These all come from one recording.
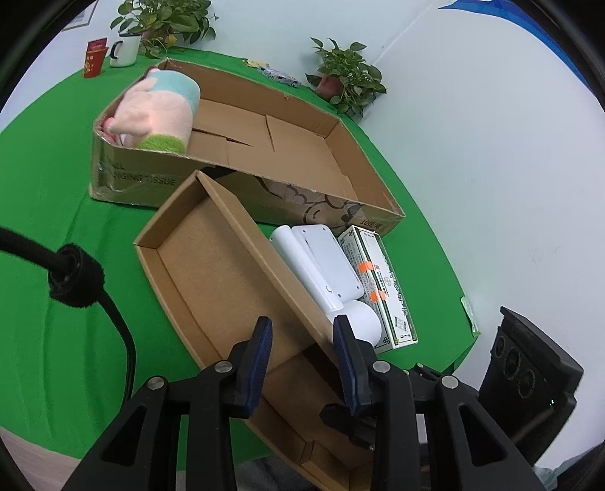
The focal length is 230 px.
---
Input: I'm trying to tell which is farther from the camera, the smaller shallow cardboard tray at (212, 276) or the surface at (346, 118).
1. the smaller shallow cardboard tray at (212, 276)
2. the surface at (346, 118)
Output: 2. the surface at (346, 118)
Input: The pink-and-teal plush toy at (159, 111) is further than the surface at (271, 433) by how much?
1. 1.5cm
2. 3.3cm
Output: 2. 3.3cm
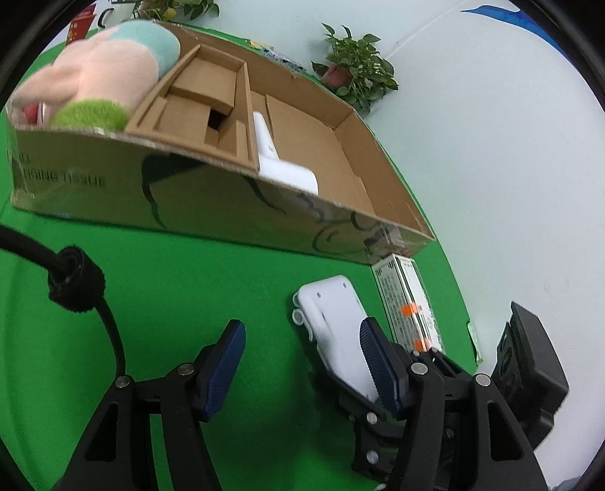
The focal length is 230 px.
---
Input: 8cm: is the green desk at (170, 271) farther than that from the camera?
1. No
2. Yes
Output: 2. Yes
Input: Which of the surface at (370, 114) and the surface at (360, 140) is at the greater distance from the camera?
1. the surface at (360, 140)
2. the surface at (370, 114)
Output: 2. the surface at (370, 114)
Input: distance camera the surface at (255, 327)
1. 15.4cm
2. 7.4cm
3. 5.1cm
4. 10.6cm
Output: 1. 15.4cm
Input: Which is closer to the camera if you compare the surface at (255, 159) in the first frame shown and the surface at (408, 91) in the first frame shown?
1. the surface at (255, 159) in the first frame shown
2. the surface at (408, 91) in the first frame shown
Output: 1. the surface at (255, 159) in the first frame shown
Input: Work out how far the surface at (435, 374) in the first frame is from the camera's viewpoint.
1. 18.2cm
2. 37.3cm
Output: 1. 18.2cm
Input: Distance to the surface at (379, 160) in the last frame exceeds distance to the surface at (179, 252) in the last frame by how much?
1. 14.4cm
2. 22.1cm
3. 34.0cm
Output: 2. 22.1cm
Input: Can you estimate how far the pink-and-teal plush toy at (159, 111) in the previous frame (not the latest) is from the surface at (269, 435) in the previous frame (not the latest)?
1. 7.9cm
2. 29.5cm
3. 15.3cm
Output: 2. 29.5cm
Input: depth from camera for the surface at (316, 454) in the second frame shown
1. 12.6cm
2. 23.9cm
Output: 1. 12.6cm
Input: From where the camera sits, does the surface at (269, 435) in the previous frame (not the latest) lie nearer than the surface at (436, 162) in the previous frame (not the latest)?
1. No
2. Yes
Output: 2. Yes
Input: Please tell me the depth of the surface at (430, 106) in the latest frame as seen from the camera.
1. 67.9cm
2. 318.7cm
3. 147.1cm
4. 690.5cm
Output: 1. 67.9cm
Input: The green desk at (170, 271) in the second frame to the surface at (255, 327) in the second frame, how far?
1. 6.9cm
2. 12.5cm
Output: 1. 6.9cm
